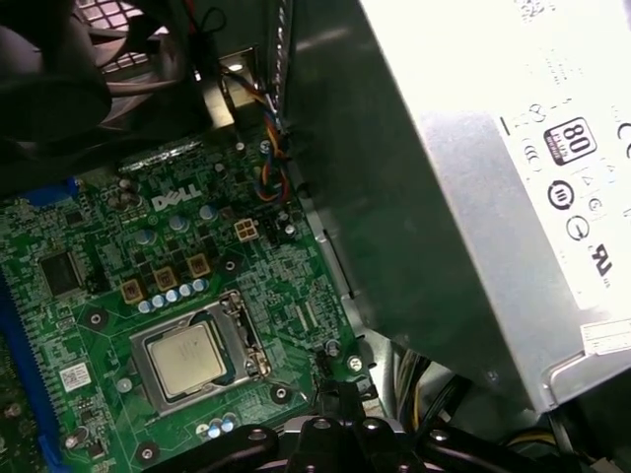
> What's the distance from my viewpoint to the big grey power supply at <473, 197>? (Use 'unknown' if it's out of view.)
around 3.3 in
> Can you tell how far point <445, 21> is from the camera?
around 3.5 in
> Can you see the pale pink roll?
no
